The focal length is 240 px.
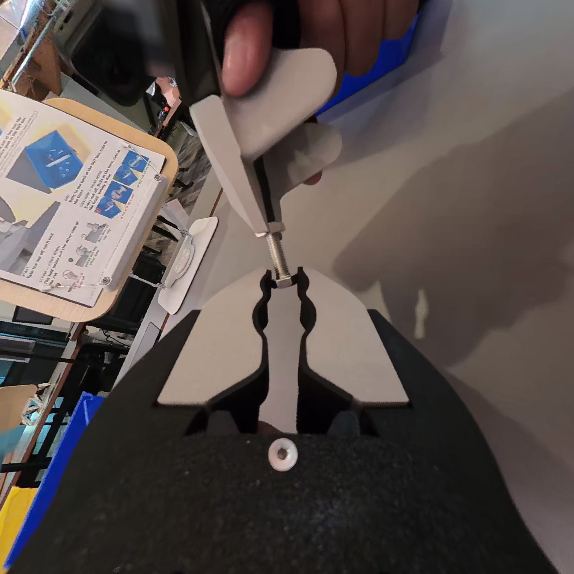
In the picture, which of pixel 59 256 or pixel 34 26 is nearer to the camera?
pixel 59 256

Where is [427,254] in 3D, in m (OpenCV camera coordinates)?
(0.103, -0.024, 0.177)

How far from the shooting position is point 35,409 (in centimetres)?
192.0

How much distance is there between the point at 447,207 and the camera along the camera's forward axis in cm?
17.9

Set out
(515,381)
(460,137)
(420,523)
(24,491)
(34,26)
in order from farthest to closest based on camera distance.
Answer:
(34,26), (24,491), (460,137), (515,381), (420,523)

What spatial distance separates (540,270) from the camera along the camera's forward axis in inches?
5.16

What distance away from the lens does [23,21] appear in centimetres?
357.0

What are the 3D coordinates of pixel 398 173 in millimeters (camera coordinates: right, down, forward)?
(103, -105, 223)

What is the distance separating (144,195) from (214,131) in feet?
1.290

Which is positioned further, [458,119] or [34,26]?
[34,26]

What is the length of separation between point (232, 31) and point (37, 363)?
127.11 inches

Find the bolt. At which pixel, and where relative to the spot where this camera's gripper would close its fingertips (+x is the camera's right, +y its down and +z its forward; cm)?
[280,259], offset (-0.2, -0.5, -2.0)

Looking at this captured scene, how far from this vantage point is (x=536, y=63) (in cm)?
17.2

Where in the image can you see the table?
(465,201)

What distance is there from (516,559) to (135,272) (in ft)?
6.400

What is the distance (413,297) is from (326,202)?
0.515ft

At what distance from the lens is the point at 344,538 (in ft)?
0.128

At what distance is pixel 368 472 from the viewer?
47 millimetres

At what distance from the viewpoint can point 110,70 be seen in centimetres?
14.7
